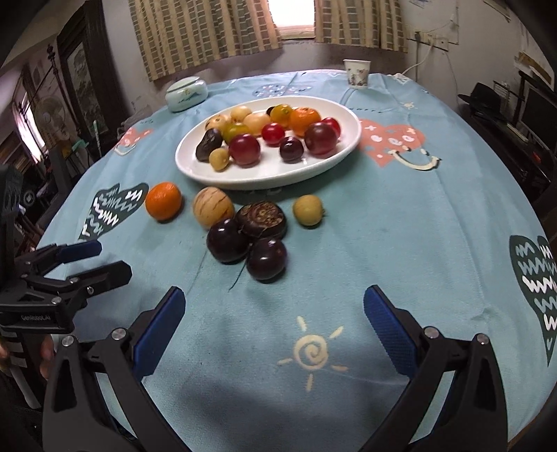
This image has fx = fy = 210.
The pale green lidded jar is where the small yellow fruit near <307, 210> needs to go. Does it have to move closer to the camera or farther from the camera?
Farther.
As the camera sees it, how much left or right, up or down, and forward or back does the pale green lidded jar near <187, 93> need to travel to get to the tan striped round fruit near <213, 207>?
Right 20.1 cm, down 36.7 cm, back 31.1 cm.
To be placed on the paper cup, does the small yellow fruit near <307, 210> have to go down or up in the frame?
Up.
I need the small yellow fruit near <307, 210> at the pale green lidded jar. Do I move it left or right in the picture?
Left.
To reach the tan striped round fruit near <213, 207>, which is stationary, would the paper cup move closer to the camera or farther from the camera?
Closer.
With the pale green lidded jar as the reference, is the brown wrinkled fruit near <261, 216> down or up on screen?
Down.
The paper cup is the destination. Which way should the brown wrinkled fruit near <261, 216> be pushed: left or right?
Right.
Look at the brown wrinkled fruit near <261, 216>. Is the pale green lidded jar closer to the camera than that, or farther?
Farther.
